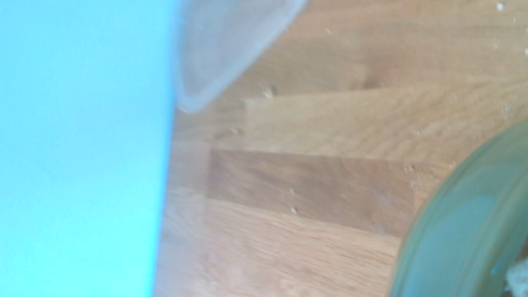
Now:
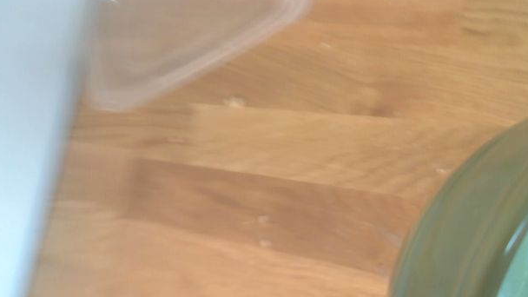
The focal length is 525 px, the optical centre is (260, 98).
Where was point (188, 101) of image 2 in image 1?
[241, 97]
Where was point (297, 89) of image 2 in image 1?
[311, 74]
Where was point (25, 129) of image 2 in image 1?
[139, 135]
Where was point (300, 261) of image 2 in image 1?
[318, 225]
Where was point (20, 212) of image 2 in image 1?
[143, 199]
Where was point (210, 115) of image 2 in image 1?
[255, 107]
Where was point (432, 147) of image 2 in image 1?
[410, 111]
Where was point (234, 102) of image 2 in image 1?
[270, 93]
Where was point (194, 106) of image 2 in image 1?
[245, 100]
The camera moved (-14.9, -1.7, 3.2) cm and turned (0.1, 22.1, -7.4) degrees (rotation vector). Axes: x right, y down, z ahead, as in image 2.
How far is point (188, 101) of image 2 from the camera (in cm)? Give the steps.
Match in image 1: (241, 97)
Lens distortion: small
Without the rotation = (241, 97) rotated by (-0.1, -22.1, 7.4) degrees = (25, 81)
Disparity in x = 25 - 188 = -163 px
Pixels from centre = 25 - 260 = -235 px
Depth = (focal length * move right - pixels from centre * move ahead) / disparity = (525 * (-14.9) - (-235) * 3.2) / (-163) = (-7822.5 - (-752)) / (-163) = -7070.5 / (-163) = 43.4 cm
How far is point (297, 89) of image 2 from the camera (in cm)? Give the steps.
Match in image 1: (311, 74)
Lens distortion: small
Without the rotation = (311, 74) rotated by (-0.1, -22.1, 7.4) degrees = (107, 68)
Disparity in x = 107 - 297 = -190 px
Pixels from centre = 107 - 260 = -153 px
Depth = (focal length * move right - pixels from centre * move ahead) / disparity = (525 * (-14.9) - (-153) * 3.2) / (-190) = (-7822.5 - (-489.6)) / (-190) = -7332.9 / (-190) = 38.6 cm
